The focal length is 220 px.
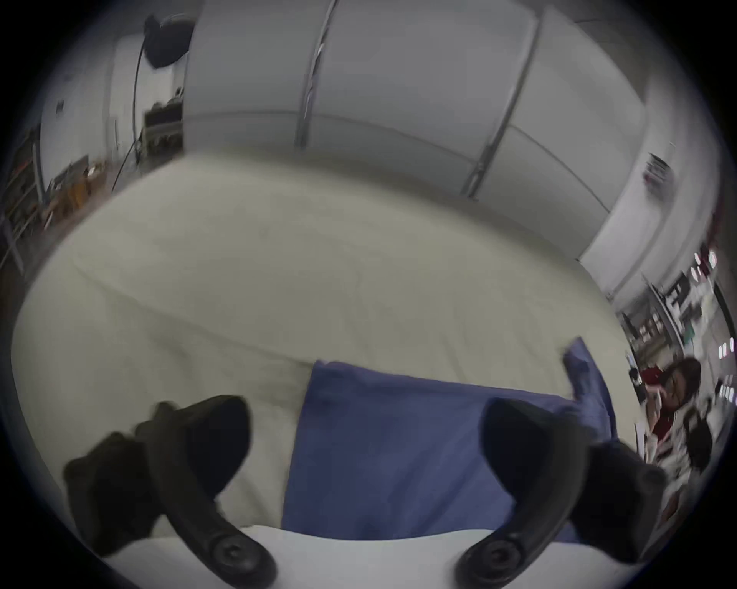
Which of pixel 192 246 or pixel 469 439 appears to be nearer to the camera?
pixel 469 439

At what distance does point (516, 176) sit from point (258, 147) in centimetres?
133.0

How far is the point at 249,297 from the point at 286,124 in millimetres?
1222

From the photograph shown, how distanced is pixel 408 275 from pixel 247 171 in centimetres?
48.2

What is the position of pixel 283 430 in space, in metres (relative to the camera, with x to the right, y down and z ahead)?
(-0.070, 0.110, 0.147)

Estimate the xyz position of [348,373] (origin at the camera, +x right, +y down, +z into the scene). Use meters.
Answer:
(-0.019, 0.073, 0.194)

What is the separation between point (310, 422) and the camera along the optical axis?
15.7 centimetres

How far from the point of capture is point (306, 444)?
144mm

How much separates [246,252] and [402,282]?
21.8cm

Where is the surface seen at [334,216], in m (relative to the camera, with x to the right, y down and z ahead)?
(-0.060, -0.140, 0.367)

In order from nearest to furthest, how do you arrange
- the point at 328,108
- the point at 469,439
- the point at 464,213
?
1. the point at 469,439
2. the point at 464,213
3. the point at 328,108

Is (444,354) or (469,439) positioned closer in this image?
(469,439)

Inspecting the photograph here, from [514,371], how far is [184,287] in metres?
0.43

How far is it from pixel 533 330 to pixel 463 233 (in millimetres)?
267

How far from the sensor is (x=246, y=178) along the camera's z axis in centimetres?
40.9

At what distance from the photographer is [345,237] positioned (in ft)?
1.09

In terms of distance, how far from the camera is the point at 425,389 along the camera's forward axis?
20.0 centimetres

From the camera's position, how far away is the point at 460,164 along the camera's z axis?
1010 millimetres

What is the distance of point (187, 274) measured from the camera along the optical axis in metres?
0.21

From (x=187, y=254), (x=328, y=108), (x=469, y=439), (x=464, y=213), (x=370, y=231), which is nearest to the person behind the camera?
(x=469, y=439)

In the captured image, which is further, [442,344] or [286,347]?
[442,344]

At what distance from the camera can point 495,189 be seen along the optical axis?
105.4 centimetres

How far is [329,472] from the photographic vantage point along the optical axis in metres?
0.13
